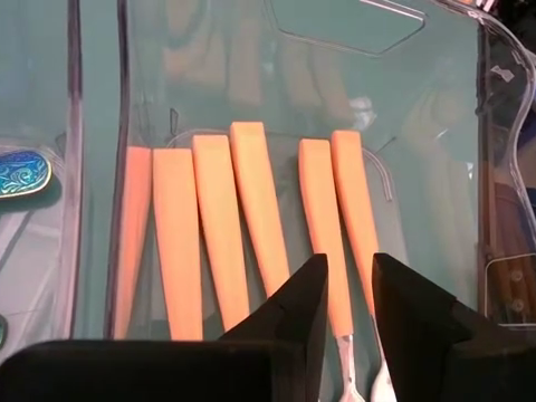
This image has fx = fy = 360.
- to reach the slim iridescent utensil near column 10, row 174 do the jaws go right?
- No
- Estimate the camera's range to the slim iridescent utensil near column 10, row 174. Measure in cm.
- 15.4 centimeters
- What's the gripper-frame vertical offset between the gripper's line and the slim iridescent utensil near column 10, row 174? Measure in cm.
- 1.5 centimeters up
